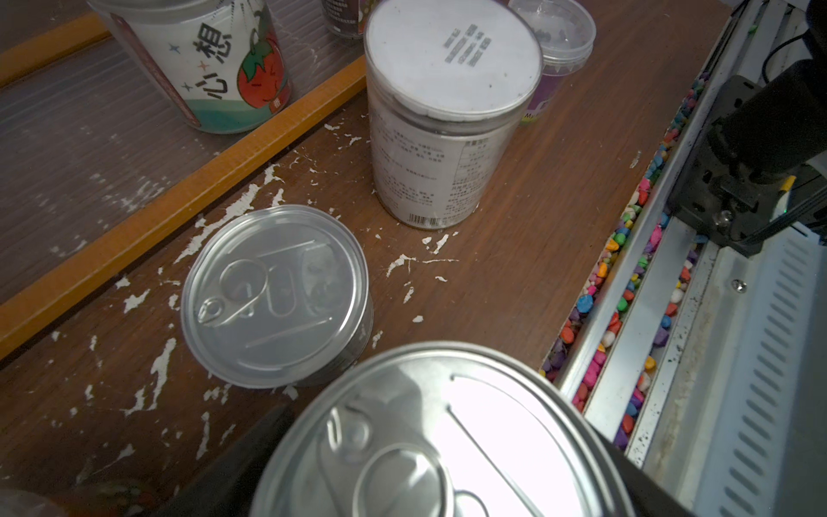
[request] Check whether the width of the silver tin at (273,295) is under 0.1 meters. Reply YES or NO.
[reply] YES
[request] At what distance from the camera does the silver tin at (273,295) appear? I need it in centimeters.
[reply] 12.4
